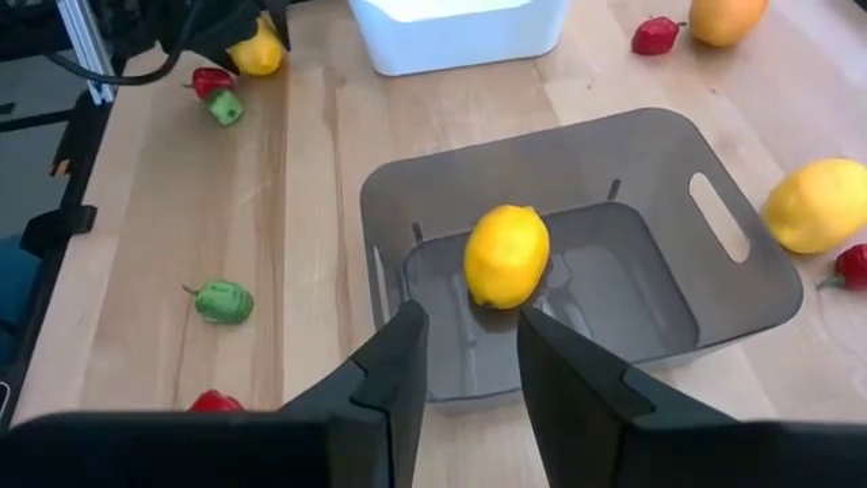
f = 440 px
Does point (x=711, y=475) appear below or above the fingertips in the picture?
below

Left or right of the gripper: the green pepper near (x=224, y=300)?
left

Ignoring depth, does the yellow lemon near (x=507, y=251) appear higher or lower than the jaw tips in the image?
higher

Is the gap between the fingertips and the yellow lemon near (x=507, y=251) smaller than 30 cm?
yes

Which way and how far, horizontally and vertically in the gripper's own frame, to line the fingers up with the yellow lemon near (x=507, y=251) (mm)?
right 30 mm; down 37 mm

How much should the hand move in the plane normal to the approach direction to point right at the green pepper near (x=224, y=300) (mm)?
left 155 mm; down 82 mm

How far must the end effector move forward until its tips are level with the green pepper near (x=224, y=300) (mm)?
167 mm

